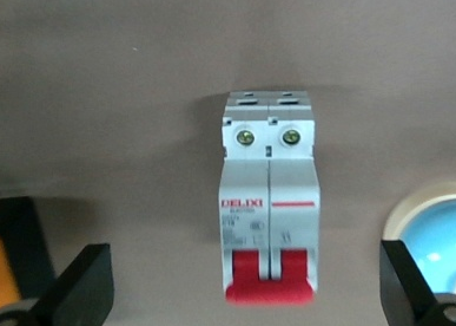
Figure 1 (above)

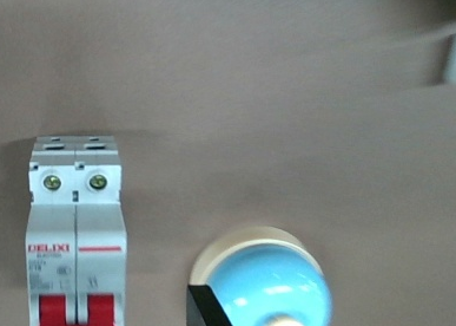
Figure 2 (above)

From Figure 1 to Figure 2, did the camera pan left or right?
right

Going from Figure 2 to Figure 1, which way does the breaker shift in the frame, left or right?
right

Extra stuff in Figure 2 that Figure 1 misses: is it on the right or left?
right

